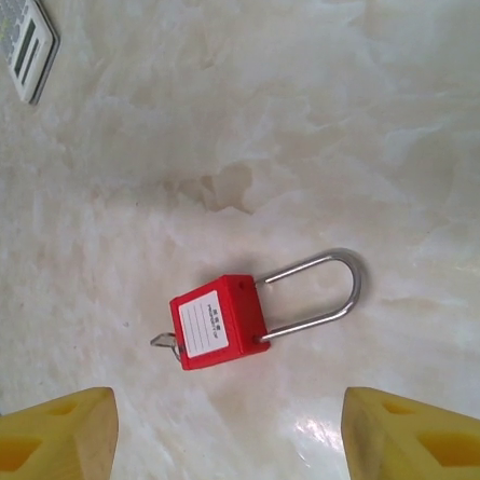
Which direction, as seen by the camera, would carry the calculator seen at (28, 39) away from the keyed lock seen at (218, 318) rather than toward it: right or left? Left
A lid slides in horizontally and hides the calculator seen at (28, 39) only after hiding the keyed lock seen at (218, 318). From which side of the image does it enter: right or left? Right
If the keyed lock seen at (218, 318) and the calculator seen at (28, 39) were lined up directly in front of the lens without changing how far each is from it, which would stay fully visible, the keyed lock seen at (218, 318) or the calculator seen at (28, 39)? The keyed lock
